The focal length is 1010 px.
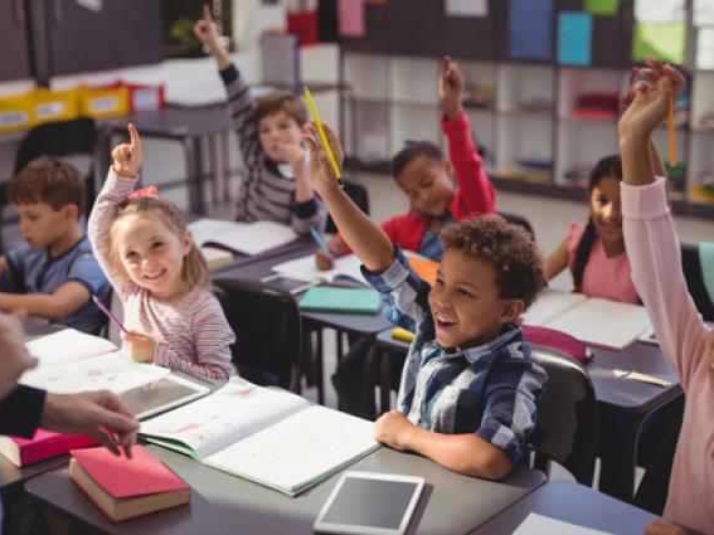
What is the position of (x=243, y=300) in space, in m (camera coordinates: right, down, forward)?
(-0.31, 0.09, 2.79)

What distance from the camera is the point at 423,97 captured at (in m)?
7.85

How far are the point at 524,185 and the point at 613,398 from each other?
199 inches

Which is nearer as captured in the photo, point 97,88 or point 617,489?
point 617,489

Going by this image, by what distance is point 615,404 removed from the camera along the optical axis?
2.16 metres

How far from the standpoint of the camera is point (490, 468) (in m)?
1.72

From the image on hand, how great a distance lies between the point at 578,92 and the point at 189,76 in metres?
2.69

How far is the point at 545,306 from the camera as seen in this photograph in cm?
286

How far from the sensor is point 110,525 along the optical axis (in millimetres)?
1615

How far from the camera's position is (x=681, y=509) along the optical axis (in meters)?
1.68

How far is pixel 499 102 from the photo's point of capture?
7271 millimetres

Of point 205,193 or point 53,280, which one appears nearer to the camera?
point 53,280

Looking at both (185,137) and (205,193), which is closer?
(185,137)

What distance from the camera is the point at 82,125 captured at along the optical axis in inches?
209

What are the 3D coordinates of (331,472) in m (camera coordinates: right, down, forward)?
(-0.04, 0.36, 1.77)

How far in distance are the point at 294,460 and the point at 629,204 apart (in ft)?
2.41

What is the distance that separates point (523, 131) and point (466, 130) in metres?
4.30

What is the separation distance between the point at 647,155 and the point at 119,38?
208 inches

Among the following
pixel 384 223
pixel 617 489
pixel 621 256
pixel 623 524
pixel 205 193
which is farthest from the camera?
pixel 205 193

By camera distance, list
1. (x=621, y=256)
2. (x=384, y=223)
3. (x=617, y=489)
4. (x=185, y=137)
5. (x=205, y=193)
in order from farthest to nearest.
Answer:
1. (x=205, y=193)
2. (x=185, y=137)
3. (x=384, y=223)
4. (x=621, y=256)
5. (x=617, y=489)

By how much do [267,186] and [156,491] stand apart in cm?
227

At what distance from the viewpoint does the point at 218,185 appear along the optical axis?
718 centimetres

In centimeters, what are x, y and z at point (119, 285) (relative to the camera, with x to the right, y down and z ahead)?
(-61, 4, 258)
